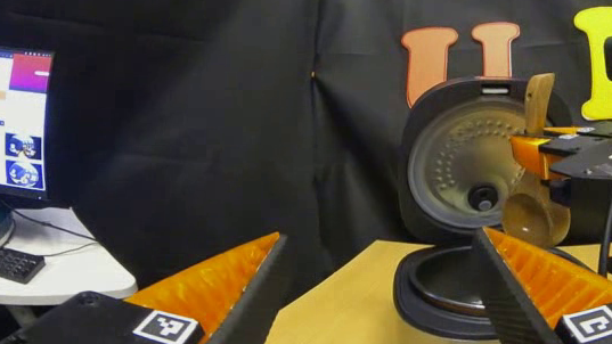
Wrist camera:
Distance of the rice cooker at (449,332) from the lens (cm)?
Approx. 25.4 cm

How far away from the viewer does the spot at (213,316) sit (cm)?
Approx. 9.9 cm

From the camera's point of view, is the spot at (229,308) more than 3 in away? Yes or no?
Yes

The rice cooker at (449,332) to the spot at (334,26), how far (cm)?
Approx. 98.0 cm

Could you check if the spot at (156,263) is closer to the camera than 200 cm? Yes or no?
Yes

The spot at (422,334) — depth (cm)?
Approx. 27.0 cm

